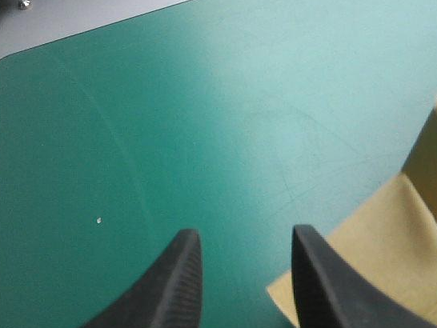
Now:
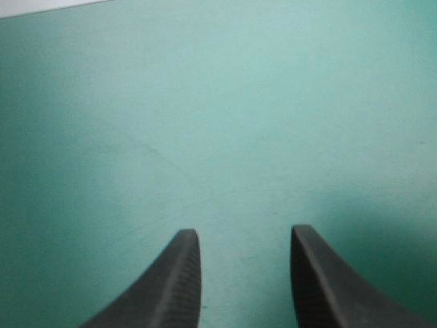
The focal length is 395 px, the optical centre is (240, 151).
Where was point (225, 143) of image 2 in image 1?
[378, 106]
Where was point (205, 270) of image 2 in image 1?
[361, 230]
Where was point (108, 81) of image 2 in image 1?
[261, 52]
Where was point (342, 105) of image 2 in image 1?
out of view
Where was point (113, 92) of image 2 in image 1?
[266, 62]
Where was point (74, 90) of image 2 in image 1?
[232, 62]
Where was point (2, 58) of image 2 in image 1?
[174, 39]
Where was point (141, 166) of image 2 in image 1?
[294, 130]
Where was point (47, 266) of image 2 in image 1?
[217, 214]
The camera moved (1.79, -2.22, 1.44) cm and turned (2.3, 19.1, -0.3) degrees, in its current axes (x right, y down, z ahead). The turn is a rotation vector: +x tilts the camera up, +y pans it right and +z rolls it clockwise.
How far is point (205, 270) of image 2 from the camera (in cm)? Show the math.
In image 1: (361, 230)
Lens distortion: small
Corrected for the turn = (361, 230) rotated by (-2.3, -19.1, 0.3) degrees = (226, 243)
Parallax in y = 243 − 270 = -27 px
Pixels from centre = 243 − 151 = 92 px
Depth = (focal length × move down − pixels from centre × move ahead) / parallax = (395 × (-2.22) − 92 × 1.44) / (-27) = (-876.9 − 132.48) / (-27) = -1009.38 / (-27) = 37.4 cm
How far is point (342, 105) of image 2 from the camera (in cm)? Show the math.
In image 1: out of view, so can't triangulate
Estimated depth ≈ 49.3 cm
